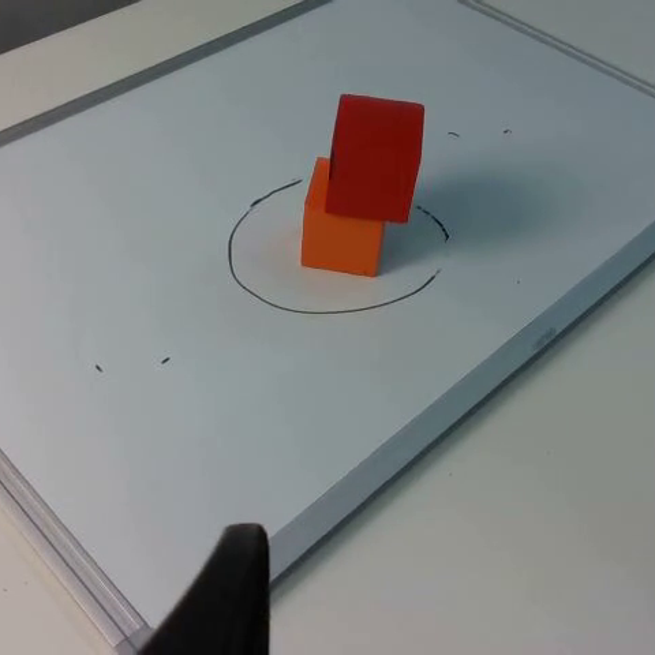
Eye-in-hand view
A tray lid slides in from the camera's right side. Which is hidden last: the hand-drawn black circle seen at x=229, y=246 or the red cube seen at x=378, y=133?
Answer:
the hand-drawn black circle
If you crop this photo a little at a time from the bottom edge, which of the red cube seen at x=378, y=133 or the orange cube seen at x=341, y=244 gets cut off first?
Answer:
the orange cube
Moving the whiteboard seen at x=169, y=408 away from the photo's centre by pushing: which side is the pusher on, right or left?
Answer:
right
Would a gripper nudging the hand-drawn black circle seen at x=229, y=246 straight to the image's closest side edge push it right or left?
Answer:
left
